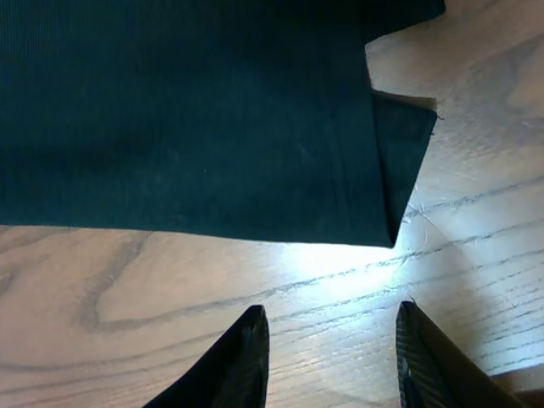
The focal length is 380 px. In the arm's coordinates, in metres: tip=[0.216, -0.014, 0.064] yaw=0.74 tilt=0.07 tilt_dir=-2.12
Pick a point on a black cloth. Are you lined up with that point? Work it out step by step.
Black cloth: at (170, 109)
Where the gripper would land: (342, 198)
Error right in the picture ≈ -0.069 m
Error up in the picture ≈ 0.037 m
Picture right, in the arm's axes = (cos(yaw), sin(yaw)) = (cos(0.74), sin(0.74)) = (0.738, 0.674)
Picture up, in the arm's axes = (-sin(yaw), cos(yaw)) = (-0.674, 0.738)
Move = error right * picture right + error up * picture up = -0.069 * (0.738, 0.674) + 0.037 * (-0.674, 0.738) = (-0.076, -0.019) m
New position = tip + move = (0.216, -0.014) + (-0.076, -0.019) = (0.140, -0.033) m
Length of the move = sqrt((-0.076)^2 + (-0.019)^2) = 0.078 m
Lined up (within 0.02 m)? 0.078 >= 0.02, so no
